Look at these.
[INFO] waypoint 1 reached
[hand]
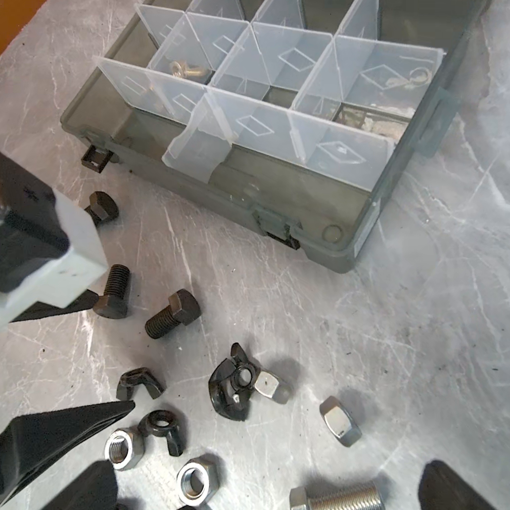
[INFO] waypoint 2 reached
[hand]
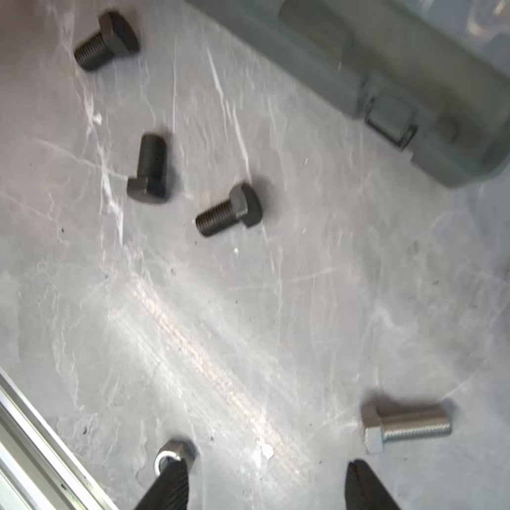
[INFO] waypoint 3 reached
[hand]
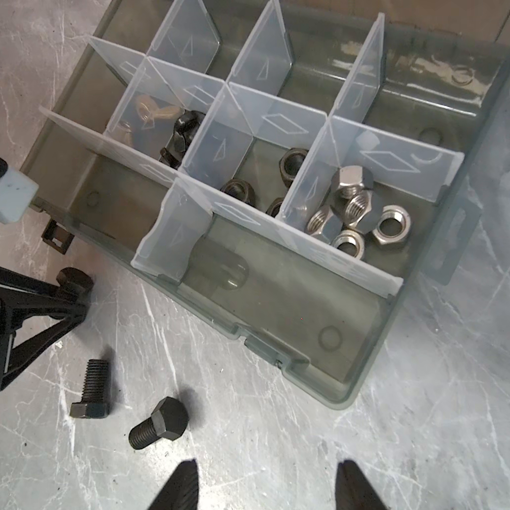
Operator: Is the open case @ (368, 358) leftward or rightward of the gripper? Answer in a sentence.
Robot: Relative to the gripper, the open case @ (368, 358) is on the right.
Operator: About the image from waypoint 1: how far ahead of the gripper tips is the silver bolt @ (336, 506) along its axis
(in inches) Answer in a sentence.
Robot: Measured along the approach axis, the fingertips are short of the silver bolt @ (336, 506) by 2.0 in.
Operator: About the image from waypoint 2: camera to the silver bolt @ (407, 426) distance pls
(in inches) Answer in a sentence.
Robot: The distance from the camera to the silver bolt @ (407, 426) is 7.6 in.
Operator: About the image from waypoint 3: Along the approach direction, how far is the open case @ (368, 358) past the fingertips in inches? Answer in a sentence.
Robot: Ignoring sideways offset, the open case @ (368, 358) is ahead of the fingertips along the approach axis by 2.8 in.
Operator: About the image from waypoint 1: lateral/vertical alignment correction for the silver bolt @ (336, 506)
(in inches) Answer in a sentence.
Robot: Before approaching the silver bolt @ (336, 506), the arm must first move 1.6 in to the right and 3.7 in down.
